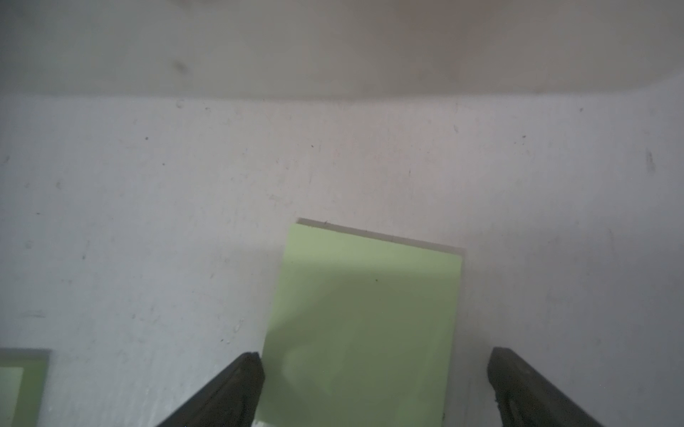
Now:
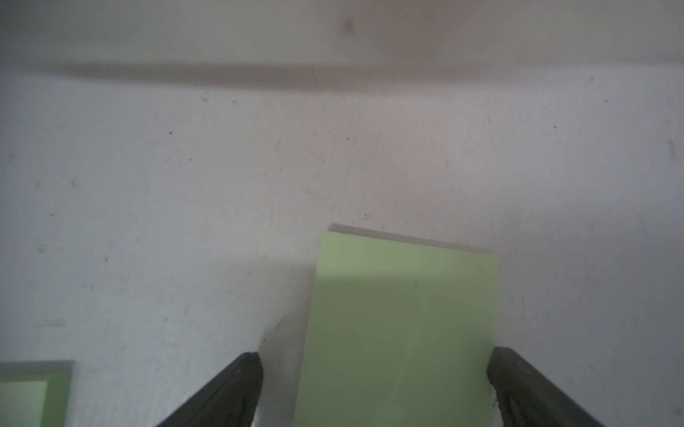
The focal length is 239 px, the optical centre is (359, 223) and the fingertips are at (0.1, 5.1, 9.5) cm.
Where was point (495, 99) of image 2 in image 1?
[463, 108]
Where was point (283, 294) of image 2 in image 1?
[243, 296]
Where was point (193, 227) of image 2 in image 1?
[164, 227]
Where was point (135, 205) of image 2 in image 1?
[111, 206]
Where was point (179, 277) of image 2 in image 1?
[148, 275]
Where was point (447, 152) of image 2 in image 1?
[411, 160]
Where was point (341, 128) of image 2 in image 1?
[307, 135]
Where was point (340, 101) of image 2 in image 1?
[307, 109]
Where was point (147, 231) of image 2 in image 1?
[121, 230]
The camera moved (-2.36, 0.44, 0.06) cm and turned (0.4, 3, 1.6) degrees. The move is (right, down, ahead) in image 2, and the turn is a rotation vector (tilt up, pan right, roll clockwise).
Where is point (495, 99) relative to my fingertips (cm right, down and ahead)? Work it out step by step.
In image 1: (463, 108)
Lens distortion: small
Without the rotation = (463, 108) rotated by (-0.4, -3, -1.6) degrees = (445, 110)
Parallax in x = 445 - 495 = -50 px
Pixels from centre = 445 - 359 = 86 px
Depth = (focal length * move right - pixels from centre * move ahead) / parallax = (239 * (-2.36) - 86 * 0.06) / (-50) = (-564.04 - 5.16) / (-50) = -569.2 / (-50) = 11.4 cm
Right of the camera ≈ 6.4 cm
Down from the camera ≈ -5.6 cm
From the fingertips = (right, down, depth) - fingertips = (6.4, -5.6, 11.4) - (0.1, 5.1, 9.5) = (6.3, -10.7, 1.9) cm
If I closed now, would that point be between the fingertips? no
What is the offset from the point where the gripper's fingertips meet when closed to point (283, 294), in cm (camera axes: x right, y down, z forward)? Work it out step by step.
In image 1: (243, 296)
Lens distortion: small
Without the rotation = (243, 296) rotated by (-0.4, -3, -1.6) degrees = (229, 303)
Parallax in x = 229 - 283 = -54 px
Pixels from centre = 229 - 359 = -130 px
Depth = (focal length * move right - pixels from centre * move ahead) / parallax = (239 * (-2.36) - (-130) * 0.06) / (-54) = (-564.04 - (-7.8)) / (-54) = -556.24 / (-54) = 10.3 cm
Right of the camera ≈ -3.3 cm
Down from the camera ≈ 2.9 cm
From the fingertips = (right, down, depth) - fingertips = (-3.3, 2.9, 10.3) - (0.1, 5.1, 9.5) = (-3.4, -2.2, 0.8) cm
If I closed now, would that point be between the fingertips? no
